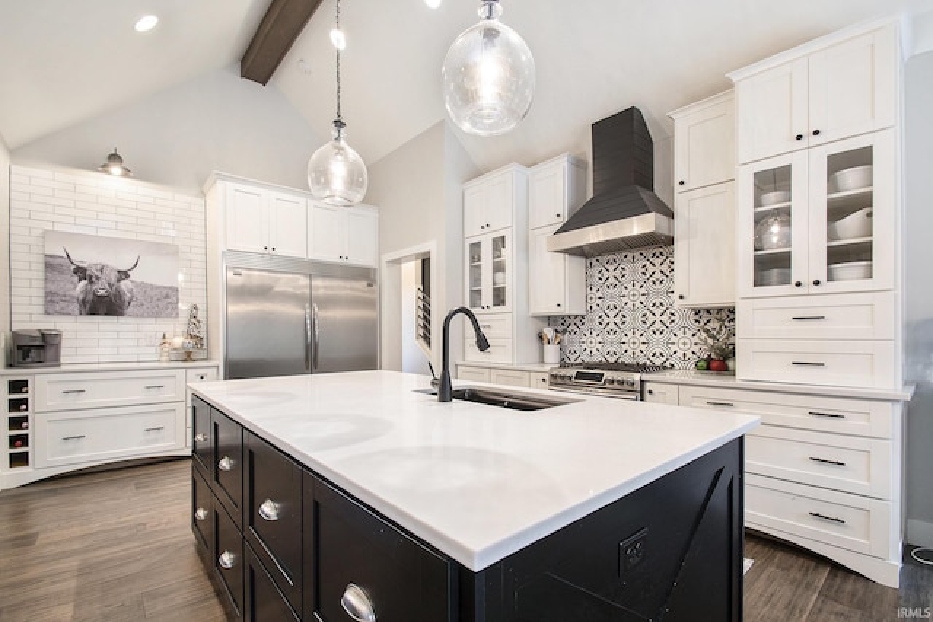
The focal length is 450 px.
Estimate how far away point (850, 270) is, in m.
2.20
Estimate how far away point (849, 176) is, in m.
2.20
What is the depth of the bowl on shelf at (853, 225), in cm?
220.5
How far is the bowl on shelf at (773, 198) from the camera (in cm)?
245.4
